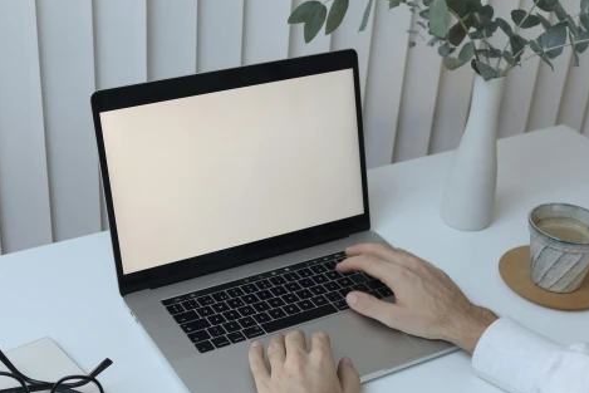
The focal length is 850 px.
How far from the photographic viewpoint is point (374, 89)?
1.63m

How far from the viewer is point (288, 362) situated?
883 mm

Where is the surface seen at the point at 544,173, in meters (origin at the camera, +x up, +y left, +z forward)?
(0.04, -0.40, 1.40)

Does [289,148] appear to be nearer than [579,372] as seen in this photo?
No

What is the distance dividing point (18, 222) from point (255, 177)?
0.52 m

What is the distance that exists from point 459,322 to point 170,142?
1.29 feet

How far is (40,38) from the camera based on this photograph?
1.28 meters

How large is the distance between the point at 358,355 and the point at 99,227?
2.28 feet

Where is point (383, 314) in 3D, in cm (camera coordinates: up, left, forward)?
(-14, -10, 99)

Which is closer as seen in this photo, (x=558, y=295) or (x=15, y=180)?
(x=558, y=295)

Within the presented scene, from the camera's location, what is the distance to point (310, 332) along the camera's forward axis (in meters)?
0.98

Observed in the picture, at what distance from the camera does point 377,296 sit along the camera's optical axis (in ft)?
3.43

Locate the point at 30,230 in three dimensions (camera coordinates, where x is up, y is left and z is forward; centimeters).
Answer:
(-6, 44, 142)

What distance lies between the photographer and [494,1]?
1678 millimetres

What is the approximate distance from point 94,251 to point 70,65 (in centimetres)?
36

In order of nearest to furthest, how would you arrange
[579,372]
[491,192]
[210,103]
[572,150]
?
1. [579,372]
2. [210,103]
3. [491,192]
4. [572,150]

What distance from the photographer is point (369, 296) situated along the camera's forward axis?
1.01 m

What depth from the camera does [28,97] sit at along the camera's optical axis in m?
1.29

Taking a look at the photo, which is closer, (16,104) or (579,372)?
(579,372)

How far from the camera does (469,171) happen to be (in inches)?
46.8

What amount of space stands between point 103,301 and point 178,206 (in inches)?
5.8

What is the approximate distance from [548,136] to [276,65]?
0.64m

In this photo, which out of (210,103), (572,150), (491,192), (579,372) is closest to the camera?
(579,372)
